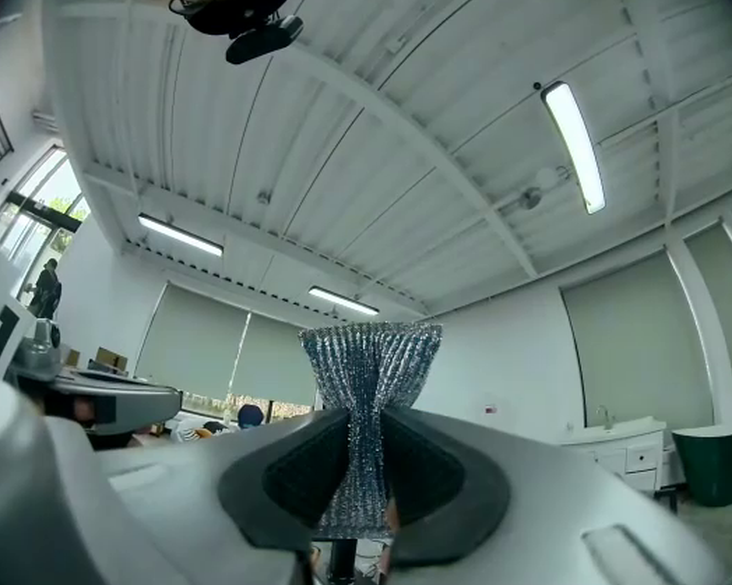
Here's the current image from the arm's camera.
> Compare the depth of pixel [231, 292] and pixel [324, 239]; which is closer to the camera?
Out of pixel [231, 292] and pixel [324, 239], closest to the camera is pixel [324, 239].
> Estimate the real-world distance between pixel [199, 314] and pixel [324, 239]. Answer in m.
The actual distance between pixel [199, 314] and pixel [324, 239] is close to 2.9 metres.
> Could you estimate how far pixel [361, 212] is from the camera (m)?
From the lens, pixel [361, 212] is about 2.1 metres away.
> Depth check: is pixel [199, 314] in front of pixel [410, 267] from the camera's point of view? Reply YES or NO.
NO
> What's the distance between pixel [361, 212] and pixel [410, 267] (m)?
The actual distance between pixel [361, 212] and pixel [410, 267] is close to 1.1 metres.
